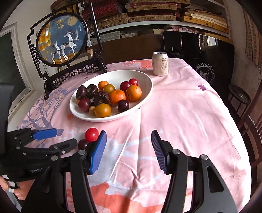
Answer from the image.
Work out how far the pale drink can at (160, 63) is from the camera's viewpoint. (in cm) 33.8 cm
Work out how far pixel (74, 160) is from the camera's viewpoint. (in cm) 6.3 cm
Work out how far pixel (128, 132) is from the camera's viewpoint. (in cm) 20.3 cm
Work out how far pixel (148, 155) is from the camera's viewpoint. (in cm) 15.7 cm
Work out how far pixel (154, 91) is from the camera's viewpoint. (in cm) 29.3 cm
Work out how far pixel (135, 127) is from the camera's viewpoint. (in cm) 21.0 cm
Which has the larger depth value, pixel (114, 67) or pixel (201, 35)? pixel (201, 35)
